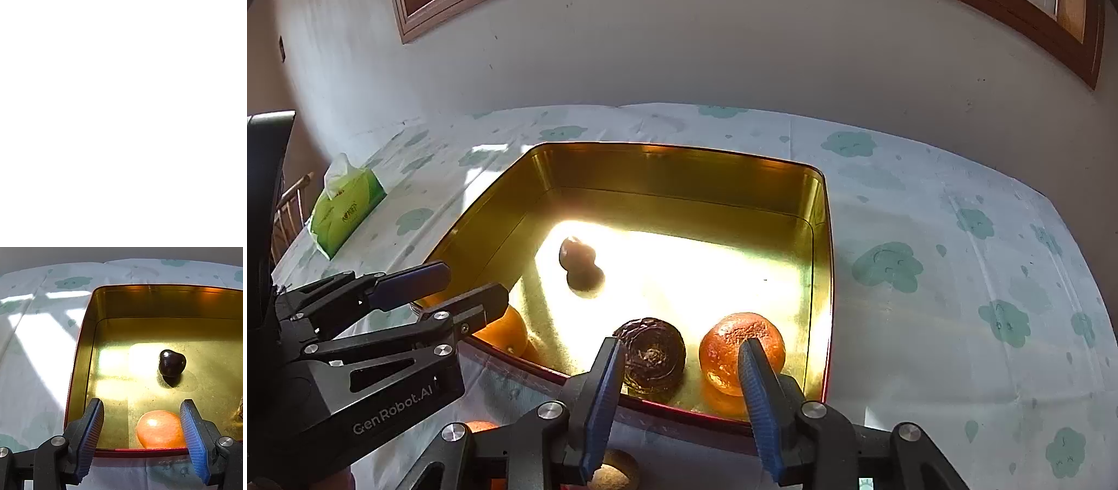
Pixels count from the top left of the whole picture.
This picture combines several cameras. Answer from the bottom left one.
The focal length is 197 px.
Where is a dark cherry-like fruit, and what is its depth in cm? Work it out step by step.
Pixel: (172, 363)
Endpoints: (171, 378), (173, 351)
Size in pixels = sqrt((173 - 171)^2 + (378 - 351)^2) = 27 px
Real size ≈ 2.6 cm
Distance from the camera = focal length * real size / size in pixels = 197 * 2.6 / 27 = 19.0 cm
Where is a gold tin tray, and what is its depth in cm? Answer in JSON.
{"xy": [172, 302], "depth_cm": 23.4}
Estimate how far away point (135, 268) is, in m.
0.347
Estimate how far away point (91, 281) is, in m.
0.320
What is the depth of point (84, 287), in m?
0.308
